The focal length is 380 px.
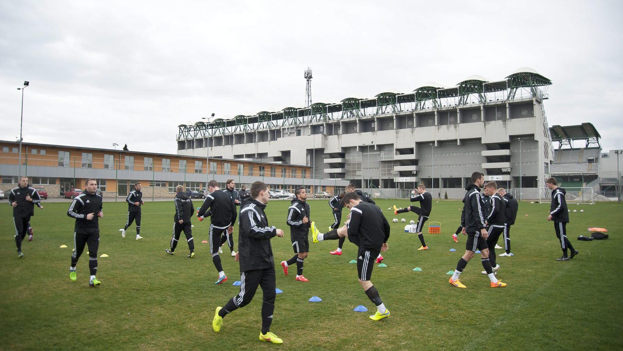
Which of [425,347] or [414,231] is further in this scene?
[414,231]

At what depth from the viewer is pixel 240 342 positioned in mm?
5211

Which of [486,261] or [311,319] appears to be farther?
[486,261]

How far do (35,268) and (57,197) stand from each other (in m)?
47.6

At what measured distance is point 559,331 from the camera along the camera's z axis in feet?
18.0

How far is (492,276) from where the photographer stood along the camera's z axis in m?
7.96

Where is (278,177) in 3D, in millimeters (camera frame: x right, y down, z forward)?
(-6796, 362, 78812)

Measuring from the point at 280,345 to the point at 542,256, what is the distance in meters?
9.66

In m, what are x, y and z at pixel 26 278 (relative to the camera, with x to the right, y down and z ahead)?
(-6.15, 2.21, 8.23)

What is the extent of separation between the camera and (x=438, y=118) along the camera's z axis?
7862 cm

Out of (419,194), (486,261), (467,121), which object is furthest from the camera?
(467,121)

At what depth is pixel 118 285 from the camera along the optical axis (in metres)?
7.89

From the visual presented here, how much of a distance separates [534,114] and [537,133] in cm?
369

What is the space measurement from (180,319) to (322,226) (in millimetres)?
14750

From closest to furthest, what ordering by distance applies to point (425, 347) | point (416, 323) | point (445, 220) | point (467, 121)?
point (425, 347) → point (416, 323) → point (445, 220) → point (467, 121)

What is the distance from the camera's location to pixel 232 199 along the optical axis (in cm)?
992

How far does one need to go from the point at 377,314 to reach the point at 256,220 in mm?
2479

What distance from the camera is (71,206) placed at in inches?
300

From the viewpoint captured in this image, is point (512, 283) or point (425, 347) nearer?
point (425, 347)

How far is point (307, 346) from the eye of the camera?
5.05 m

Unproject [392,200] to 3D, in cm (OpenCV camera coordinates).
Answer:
(1362, 421, 6400)

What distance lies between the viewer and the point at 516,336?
5328 millimetres

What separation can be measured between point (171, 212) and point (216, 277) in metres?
21.8
